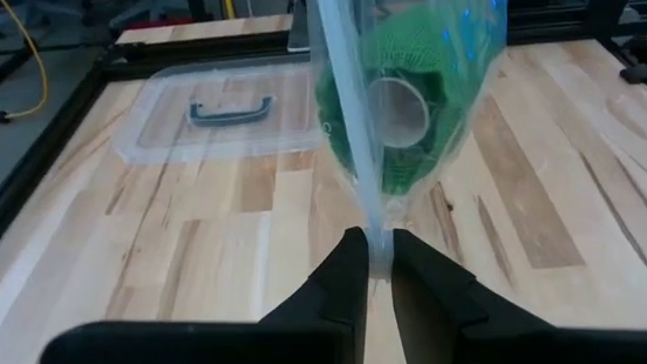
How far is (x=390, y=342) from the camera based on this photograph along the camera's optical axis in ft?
0.899

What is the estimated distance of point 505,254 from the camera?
313 millimetres

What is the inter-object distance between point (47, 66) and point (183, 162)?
2781 mm

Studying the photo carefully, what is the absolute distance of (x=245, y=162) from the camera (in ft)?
1.387

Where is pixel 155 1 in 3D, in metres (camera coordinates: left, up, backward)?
(1.130, 1.219, -2.584)

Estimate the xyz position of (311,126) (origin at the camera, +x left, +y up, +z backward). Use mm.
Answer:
(14, 66, -456)

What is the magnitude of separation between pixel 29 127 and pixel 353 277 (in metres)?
2.532

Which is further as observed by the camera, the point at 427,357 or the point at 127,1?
the point at 127,1

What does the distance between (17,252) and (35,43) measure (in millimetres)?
3165

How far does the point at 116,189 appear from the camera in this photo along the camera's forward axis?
16.34 inches

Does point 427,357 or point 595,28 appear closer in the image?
point 427,357

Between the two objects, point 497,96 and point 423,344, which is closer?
point 423,344

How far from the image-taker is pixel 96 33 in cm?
281.2

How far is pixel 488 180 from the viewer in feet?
1.213

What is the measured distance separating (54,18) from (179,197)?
3565 millimetres

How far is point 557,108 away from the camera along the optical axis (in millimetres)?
434

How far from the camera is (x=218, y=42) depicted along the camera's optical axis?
0.596 meters

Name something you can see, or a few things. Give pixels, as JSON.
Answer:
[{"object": "clear lid", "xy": [218, 114]}]
